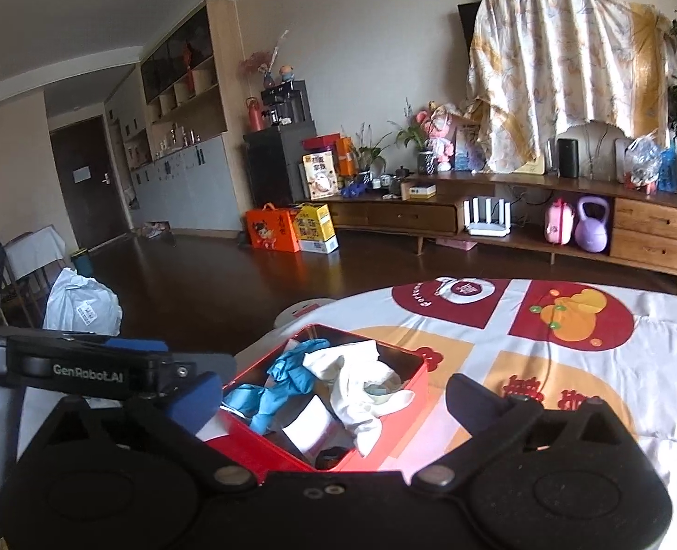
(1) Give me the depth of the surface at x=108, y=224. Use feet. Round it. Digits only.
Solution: 15
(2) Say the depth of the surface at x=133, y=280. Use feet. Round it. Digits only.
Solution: 9
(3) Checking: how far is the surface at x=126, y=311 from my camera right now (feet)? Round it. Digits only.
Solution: 7
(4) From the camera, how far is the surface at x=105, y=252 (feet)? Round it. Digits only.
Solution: 13
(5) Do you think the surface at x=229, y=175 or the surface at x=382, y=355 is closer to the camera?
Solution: surface at x=382, y=355
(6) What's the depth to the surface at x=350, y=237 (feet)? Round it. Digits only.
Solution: 8
